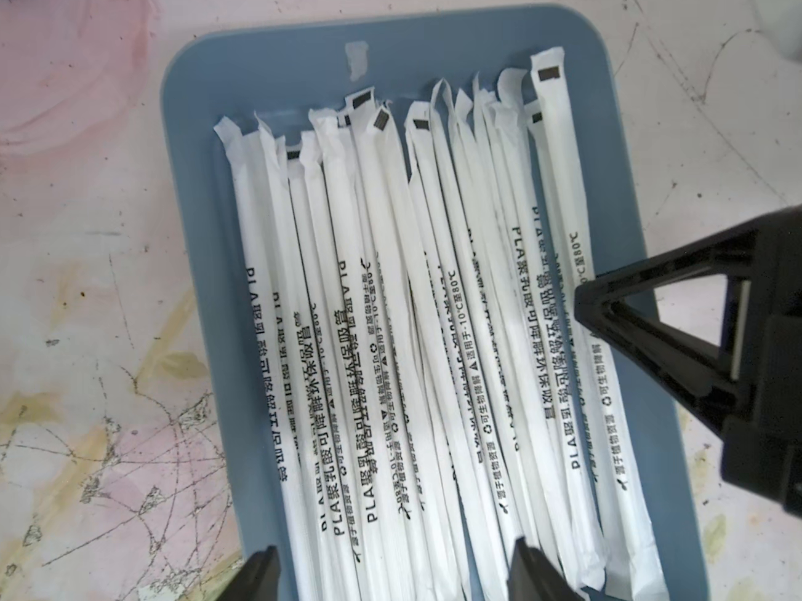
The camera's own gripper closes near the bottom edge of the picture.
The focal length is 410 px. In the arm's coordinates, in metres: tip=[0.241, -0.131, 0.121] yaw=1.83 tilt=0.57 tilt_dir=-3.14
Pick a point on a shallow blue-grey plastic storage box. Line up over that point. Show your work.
Shallow blue-grey plastic storage box: pixel (279, 71)
Where the gripper would land: (365, 478)
Offset right in the picture: about -0.038 m
Offset up in the picture: about 0.164 m
Picture right, in the arm's axes = (cos(yaw), sin(yaw)) = (cos(1.83), sin(1.83)) = (-0.256, 0.967)
Picture up, in the arm's axes = (-sin(yaw), cos(yaw)) = (-0.967, -0.256)
Move = offset right * picture right + offset up * picture up = -0.038 * (-0.256, 0.967) + 0.164 * (-0.967, -0.256) = (-0.149, -0.079) m
Goal = tip + move = (0.241, -0.131) + (-0.149, -0.079) = (0.092, -0.210) m
Length of the move = sqrt((-0.149)^2 + (-0.079)^2) = 0.169 m
Lined up already (within 0.02 m)? 0.169 >= 0.02, so no
